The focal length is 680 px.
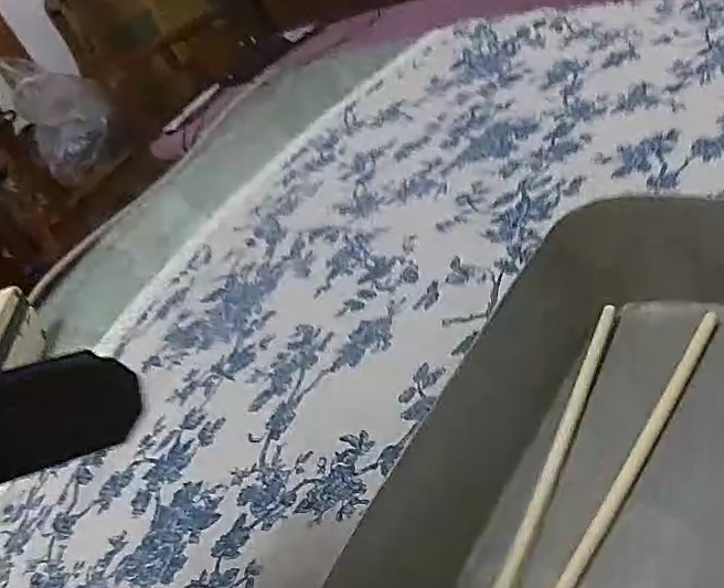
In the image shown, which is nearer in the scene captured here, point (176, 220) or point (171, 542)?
point (171, 542)

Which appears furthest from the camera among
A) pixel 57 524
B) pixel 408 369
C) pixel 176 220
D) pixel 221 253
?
pixel 176 220

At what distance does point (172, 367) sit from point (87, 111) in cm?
155.8

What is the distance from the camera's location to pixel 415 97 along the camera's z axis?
0.588 m

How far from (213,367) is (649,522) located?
0.282 meters

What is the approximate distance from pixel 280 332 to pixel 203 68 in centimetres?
153.7

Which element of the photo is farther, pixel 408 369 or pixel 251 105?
pixel 251 105

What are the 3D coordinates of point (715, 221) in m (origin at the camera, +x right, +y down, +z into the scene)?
(0.122, -0.031, 0.218)

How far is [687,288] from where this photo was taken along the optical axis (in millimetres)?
243

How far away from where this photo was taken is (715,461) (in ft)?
0.635

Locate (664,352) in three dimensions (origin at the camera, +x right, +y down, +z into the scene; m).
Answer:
(0.113, 0.019, 0.238)

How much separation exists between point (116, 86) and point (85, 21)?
0.277 metres

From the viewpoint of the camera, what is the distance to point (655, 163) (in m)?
0.344

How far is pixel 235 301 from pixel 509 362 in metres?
0.268

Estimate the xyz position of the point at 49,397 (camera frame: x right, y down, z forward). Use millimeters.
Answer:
(-64, 17, 126)

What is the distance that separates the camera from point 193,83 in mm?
1719

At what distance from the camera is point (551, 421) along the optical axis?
240 millimetres

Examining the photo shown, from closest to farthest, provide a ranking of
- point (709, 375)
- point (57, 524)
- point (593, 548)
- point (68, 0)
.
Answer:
point (593, 548) → point (709, 375) → point (57, 524) → point (68, 0)

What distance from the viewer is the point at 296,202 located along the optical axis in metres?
0.534

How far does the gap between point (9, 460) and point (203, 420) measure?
0.845ft

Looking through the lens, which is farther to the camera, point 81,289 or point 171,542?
point 81,289

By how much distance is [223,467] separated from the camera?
0.329 meters

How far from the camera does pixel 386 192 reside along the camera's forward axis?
46.4cm
